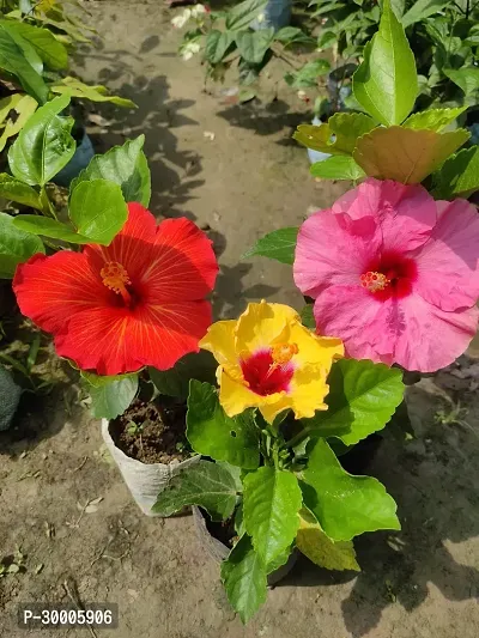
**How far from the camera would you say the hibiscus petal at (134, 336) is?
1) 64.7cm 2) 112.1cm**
1

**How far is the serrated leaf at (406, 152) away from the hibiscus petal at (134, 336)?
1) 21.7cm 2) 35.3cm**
1

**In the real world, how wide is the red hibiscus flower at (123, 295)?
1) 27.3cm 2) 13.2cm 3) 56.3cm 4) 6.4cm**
2

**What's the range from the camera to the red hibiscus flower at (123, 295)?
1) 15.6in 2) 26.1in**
2

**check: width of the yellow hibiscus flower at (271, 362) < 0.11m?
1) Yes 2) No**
1

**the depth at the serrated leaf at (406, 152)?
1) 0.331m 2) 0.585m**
2

